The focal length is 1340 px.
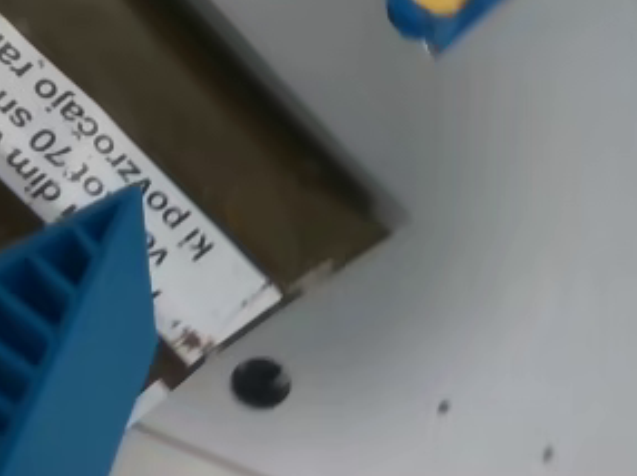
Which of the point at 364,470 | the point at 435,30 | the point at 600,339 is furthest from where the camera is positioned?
the point at 364,470

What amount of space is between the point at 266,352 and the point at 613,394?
0.104m

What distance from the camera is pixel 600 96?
14.10 inches

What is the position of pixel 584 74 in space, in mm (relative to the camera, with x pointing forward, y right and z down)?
(356, 71, -44)

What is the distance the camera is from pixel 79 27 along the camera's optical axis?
0.354 m

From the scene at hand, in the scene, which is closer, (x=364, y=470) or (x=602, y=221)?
(x=602, y=221)

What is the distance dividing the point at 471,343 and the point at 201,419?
8.5 centimetres

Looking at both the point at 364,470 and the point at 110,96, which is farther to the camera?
the point at 364,470

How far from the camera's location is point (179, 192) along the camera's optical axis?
14.76 inches

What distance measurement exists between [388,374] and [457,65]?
0.099 m

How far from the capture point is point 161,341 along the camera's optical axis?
0.396 metres

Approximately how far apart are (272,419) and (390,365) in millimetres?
41

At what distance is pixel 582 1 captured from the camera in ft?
1.138

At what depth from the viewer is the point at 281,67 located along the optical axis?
1.189 ft

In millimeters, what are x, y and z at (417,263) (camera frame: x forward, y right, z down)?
(385, 28, 7)

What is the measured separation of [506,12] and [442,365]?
0.110 meters

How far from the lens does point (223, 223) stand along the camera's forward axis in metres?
0.378

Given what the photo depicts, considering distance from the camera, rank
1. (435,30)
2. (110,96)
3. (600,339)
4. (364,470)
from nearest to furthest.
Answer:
(435,30) → (110,96) → (600,339) → (364,470)

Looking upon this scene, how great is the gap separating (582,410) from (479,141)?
0.093 meters

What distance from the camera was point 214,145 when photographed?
36.7 centimetres

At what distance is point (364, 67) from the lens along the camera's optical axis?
360 millimetres

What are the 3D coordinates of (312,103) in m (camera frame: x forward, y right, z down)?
(0.366, -0.002, -0.037)
